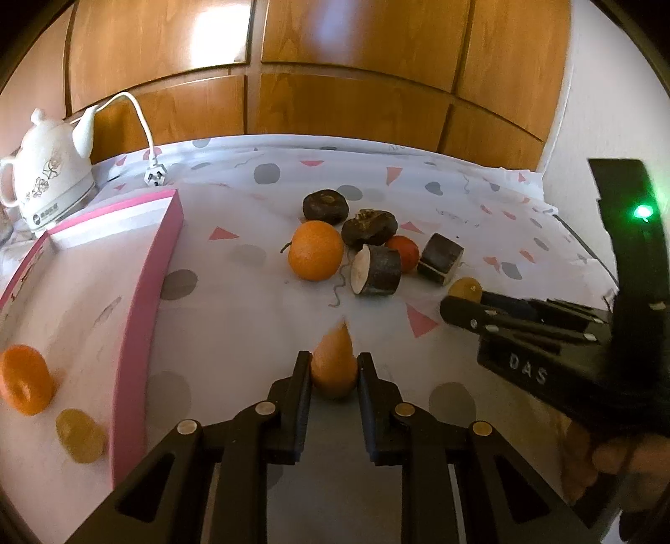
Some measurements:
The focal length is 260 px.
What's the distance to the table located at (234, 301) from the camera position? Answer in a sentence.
That's 150 millimeters.

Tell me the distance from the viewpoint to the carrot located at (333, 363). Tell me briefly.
103 millimeters or so.

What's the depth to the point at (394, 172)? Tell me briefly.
309 millimeters from the camera.

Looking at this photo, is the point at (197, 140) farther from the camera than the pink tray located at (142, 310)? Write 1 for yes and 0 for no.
1

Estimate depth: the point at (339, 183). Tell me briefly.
Somewhere near 295 millimeters.

